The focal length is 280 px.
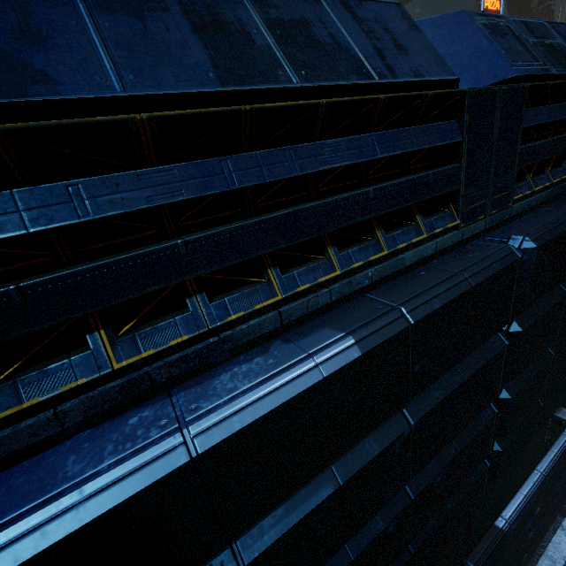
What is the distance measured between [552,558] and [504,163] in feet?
44.2

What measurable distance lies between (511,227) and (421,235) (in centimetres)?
141

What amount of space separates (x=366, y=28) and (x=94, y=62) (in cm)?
195

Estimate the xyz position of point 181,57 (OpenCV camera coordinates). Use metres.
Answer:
(-0.51, -1.15, 1.43)

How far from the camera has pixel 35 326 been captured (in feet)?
4.00

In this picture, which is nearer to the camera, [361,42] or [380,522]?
[361,42]

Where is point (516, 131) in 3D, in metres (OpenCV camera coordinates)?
(2.32, -1.51, 2.81)

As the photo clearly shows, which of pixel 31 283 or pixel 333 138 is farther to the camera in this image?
pixel 333 138

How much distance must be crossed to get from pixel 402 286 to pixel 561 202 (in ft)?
10.0

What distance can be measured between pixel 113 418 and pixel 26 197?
1.10m

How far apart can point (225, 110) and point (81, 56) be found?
643 millimetres

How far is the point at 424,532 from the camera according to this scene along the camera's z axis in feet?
10.1

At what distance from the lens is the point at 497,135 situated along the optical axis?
8.71ft

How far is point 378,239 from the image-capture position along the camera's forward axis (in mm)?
2244

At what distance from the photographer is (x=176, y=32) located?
1.49 meters

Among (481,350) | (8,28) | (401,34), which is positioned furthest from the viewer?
(481,350)

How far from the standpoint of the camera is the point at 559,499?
7.66 meters

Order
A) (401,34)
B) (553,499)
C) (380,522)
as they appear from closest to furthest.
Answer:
(401,34)
(380,522)
(553,499)

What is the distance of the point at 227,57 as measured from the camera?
1.54 metres

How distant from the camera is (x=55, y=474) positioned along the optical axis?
1210 mm

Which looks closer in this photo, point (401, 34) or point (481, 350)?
point (401, 34)

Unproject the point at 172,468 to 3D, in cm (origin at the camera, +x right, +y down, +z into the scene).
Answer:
(-48, 81, 123)

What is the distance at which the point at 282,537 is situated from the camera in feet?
5.74
